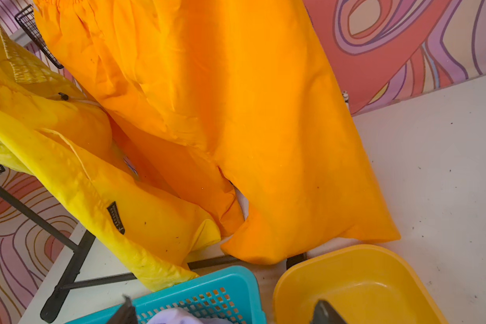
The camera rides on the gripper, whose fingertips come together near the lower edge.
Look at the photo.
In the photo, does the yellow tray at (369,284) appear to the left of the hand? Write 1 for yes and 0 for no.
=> 0
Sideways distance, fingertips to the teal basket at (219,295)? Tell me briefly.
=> About 0.011 m left, I think.
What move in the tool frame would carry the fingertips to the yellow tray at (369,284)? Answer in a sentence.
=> It's 0.191 m right, 0.206 m down and 0.191 m forward in the gripper's frame.
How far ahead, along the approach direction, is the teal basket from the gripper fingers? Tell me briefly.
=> About 0.189 m.
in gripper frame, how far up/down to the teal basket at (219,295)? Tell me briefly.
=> It's 0.225 m down.
